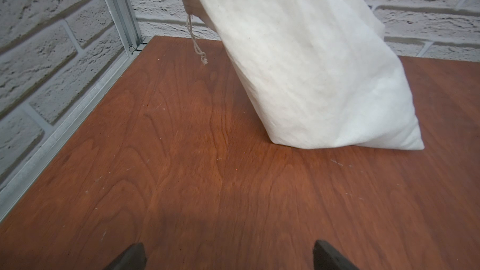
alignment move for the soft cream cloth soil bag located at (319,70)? right by 7.6 cm, up by 7.4 cm
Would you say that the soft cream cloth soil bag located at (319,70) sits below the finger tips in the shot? no
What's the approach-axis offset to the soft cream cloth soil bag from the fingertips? ~9.9 cm
